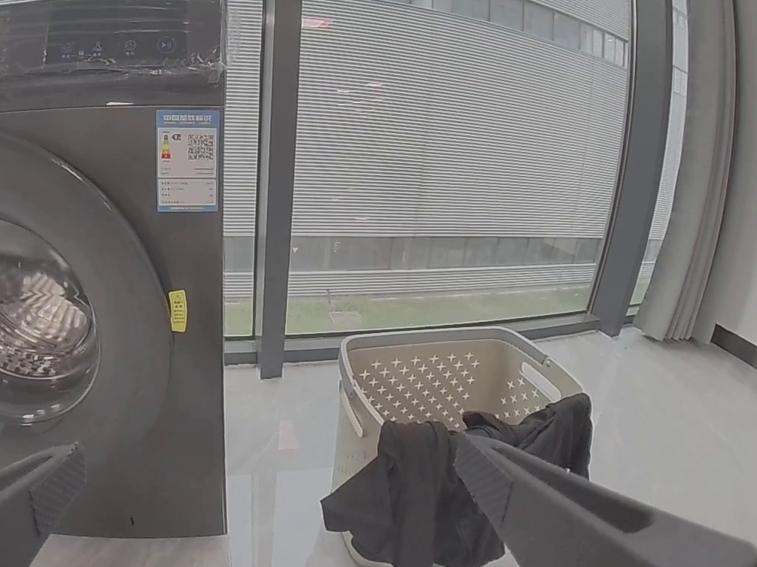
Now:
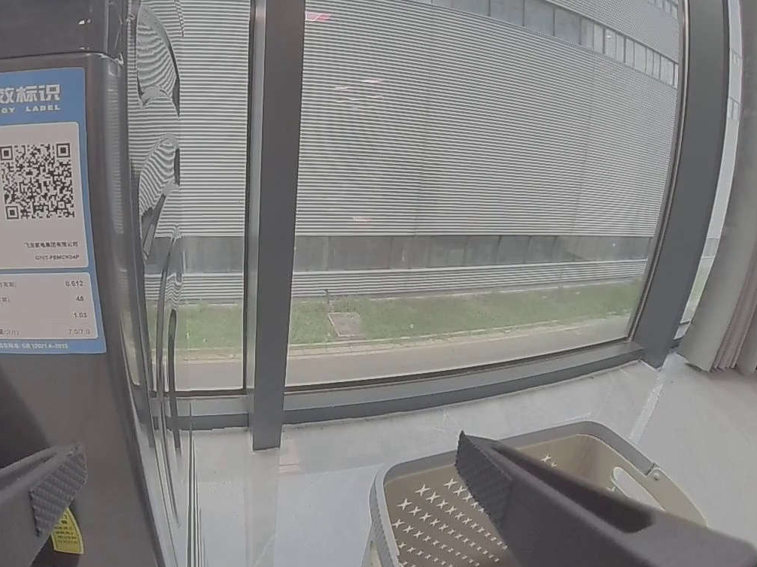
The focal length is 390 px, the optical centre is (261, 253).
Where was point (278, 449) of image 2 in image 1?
[281, 378]
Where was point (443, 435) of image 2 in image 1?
hidden
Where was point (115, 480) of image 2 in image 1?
[208, 286]
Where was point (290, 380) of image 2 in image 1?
[290, 327]
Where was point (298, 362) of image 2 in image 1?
[296, 312]
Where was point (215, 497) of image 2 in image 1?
[232, 408]
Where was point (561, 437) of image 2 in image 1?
[480, 341]
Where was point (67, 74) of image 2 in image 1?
[211, 114]
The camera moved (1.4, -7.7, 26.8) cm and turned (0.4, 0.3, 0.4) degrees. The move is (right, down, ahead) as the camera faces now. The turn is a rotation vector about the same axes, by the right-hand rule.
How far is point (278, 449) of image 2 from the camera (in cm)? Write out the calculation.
Match in image 1: (281, 378)
Lens distortion: too large to triangulate
Estimated depth ≈ 83.7 cm
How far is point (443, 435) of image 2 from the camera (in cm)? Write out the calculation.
Match in image 1: hidden, so can't triangulate
Estimated depth ≈ 86.3 cm
